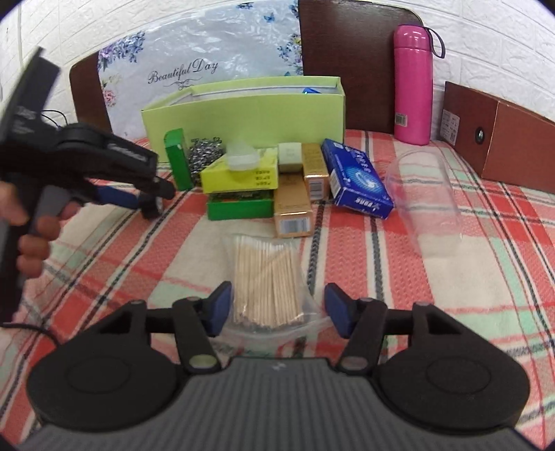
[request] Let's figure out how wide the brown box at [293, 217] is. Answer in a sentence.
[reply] I'd estimate 3.0 cm.
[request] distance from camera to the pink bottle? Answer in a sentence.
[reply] That's 27.1 cm.
